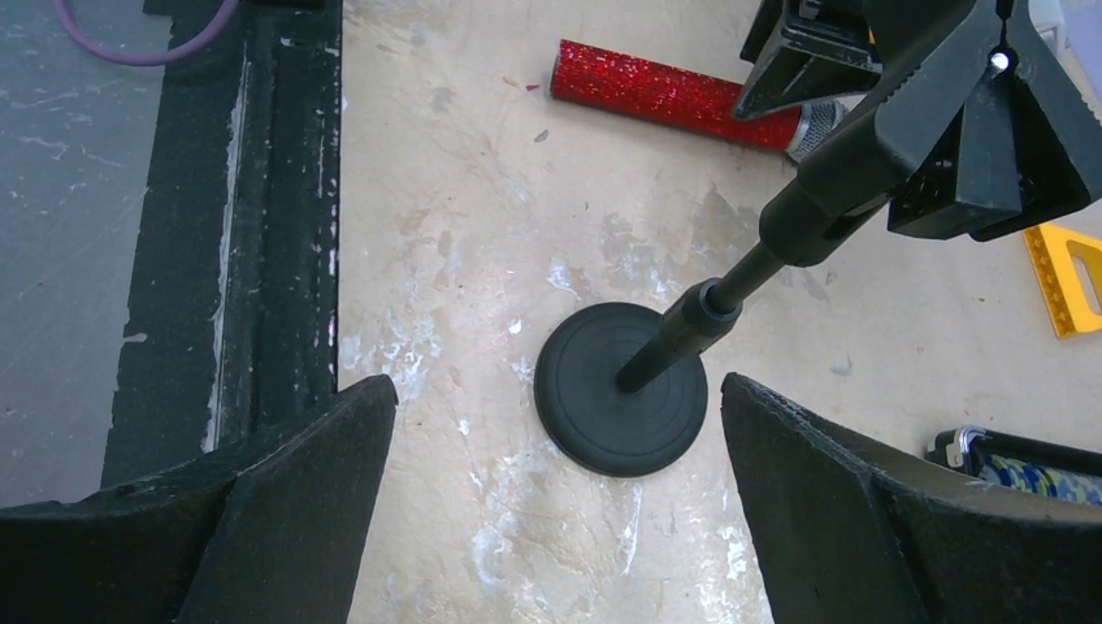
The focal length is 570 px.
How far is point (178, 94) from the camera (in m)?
0.366
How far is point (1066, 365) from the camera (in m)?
0.428
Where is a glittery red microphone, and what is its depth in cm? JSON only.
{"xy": [602, 78], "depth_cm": 40.0}
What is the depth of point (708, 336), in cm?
22.7
